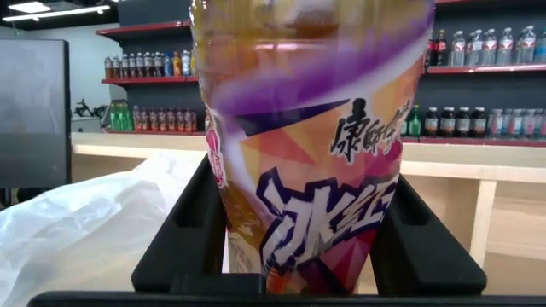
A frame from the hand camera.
Operator: What's the camera's distance to the spot at pixel x=131, y=83? Measure in mm.
Robot: 2127
Operator: What distance separates the spot at pixel x=270, y=205 from the camera? Measure in mm.
Robot: 75
Operator: Depth to the spot at pixel x=21, y=43, please. Measure in mm.
Robot: 539
Operator: I'd like to know how much farther the spot at pixel x=520, y=18 is than the spot at pixel x=272, y=228 from where the camera is. Measure in mm.
Robot: 1437
Operator: Please report the distance between the lens and the spot at pixel x=527, y=161. Measure in mm.
Robot: 365
Operator: What is the distance between the camera and the spot at pixel x=373, y=94? Measure in mm.
Robot: 62
Operator: What distance separates the spot at pixel x=373, y=94 from the spot at pixel x=520, y=18? Measure in mm.
Robot: 2100
